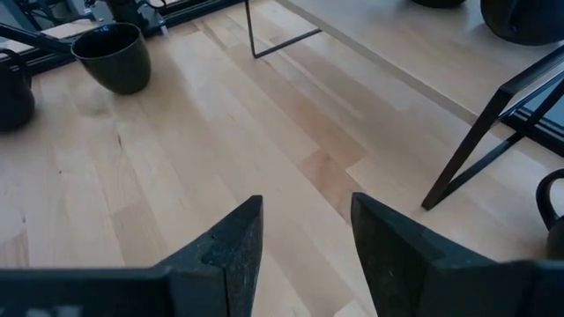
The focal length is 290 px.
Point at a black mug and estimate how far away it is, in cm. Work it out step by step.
Position in the image: (107, 44)
Edges: (101, 27), (124, 94)
Apparent size = sqrt((124 - 101)^2 + (94 - 27)^2) = 71 px
Real size ≈ 12.1 cm
Depth = focal length * real size / apparent size = 290 * 12.1 / 71 = 49.4 cm
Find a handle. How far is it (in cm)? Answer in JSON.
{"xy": [549, 215], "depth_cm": 30.2}
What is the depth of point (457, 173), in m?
0.37
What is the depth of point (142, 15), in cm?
60.3
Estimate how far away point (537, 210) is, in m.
0.33
